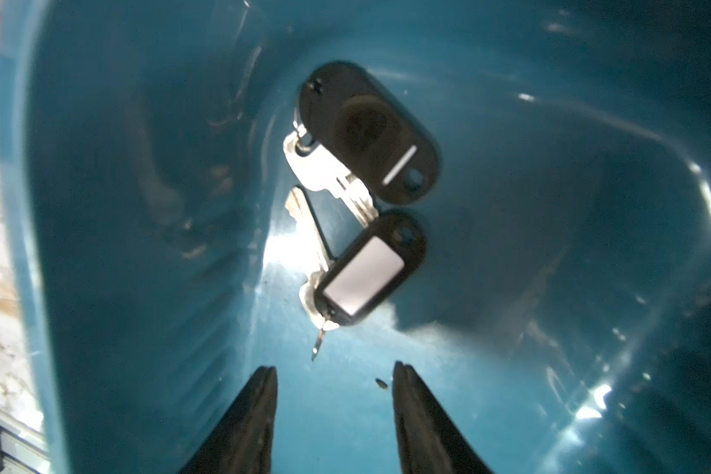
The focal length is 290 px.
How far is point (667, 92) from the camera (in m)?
0.070
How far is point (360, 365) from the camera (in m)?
0.117
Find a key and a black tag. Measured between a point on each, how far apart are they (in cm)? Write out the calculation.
Key: at (320, 172), depth ≈ 9.6 cm
Black tag: at (357, 120), depth ≈ 8.4 cm
Difference in the image plane ≈ 1.7 cm
Depth difference = 9.6 - 8.4 = 1.2 cm
Straight-line distance = sqrt(difference in the image plane^2 + depth difference^2) = sqrt(1.7^2 + 1.2^2) = 2.1 cm
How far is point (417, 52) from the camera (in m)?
0.079
